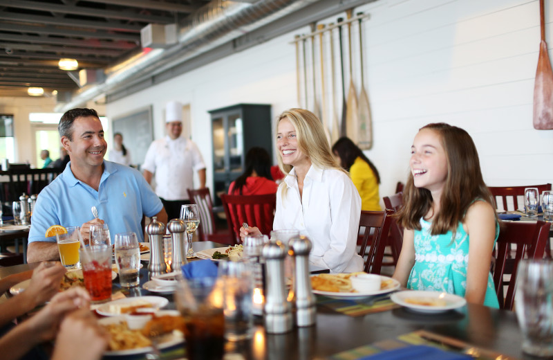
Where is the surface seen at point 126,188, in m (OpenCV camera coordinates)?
(-0.81, 0.05, 2.66)

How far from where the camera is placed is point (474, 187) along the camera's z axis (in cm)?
170

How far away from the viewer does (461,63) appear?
4.30 m

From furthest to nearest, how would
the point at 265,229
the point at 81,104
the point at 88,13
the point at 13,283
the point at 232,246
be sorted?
the point at 81,104 → the point at 88,13 → the point at 265,229 → the point at 232,246 → the point at 13,283

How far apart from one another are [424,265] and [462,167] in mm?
378

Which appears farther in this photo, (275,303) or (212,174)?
(212,174)

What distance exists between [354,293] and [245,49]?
6541mm

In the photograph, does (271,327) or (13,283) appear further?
(13,283)

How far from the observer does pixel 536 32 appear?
3.72m

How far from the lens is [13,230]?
3.26 m

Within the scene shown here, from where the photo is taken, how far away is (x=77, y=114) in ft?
8.46

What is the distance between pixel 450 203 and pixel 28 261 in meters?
1.76

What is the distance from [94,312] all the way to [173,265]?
15.9 inches

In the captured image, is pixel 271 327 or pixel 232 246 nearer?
pixel 271 327

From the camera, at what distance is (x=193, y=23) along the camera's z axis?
6.46 meters

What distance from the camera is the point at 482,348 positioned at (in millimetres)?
928

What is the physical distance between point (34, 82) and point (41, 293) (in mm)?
12837

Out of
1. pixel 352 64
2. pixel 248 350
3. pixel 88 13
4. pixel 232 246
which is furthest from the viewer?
pixel 88 13

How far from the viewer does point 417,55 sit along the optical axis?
471cm

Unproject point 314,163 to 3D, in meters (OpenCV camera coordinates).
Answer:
(0.18, -0.08, 2.33)

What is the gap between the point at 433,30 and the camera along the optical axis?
4516mm

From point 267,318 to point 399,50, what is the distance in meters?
4.33

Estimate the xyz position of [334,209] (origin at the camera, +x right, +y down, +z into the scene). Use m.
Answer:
(0.25, 0.13, 2.17)
